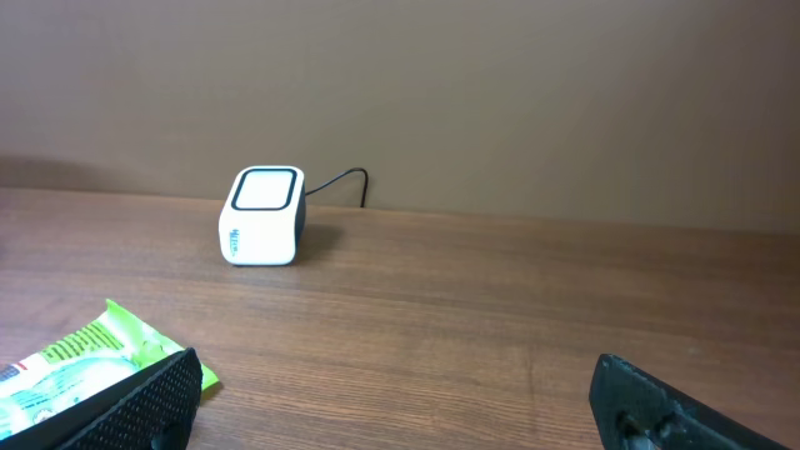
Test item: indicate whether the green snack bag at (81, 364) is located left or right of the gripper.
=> left
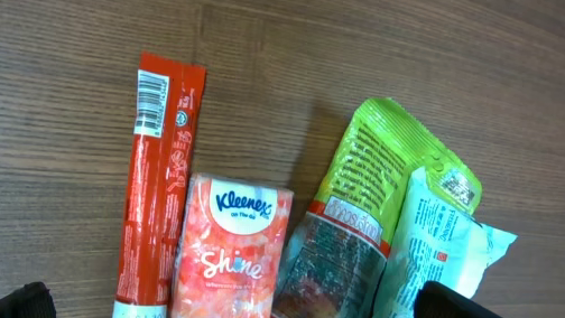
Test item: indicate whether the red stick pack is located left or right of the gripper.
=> left
